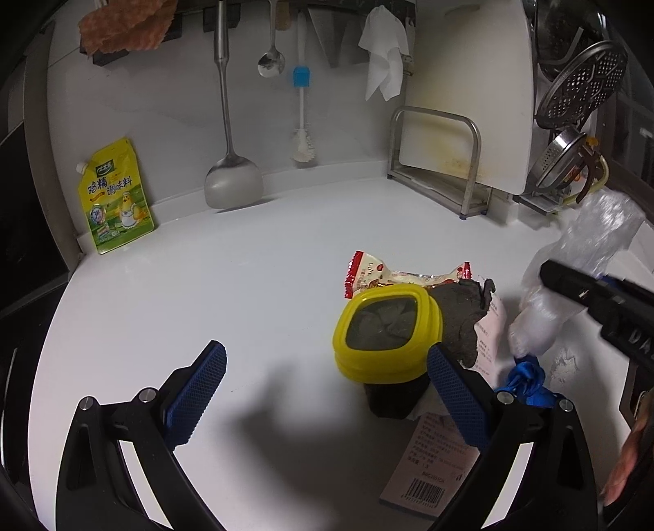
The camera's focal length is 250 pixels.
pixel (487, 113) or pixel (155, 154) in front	pixel (487, 113)
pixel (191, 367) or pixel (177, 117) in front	pixel (191, 367)
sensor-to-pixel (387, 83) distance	32.2 cm
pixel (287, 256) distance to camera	28.9 cm
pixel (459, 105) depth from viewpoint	30.2 cm
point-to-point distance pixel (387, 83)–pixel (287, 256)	33.3 cm
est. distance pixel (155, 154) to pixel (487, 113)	52.9 cm
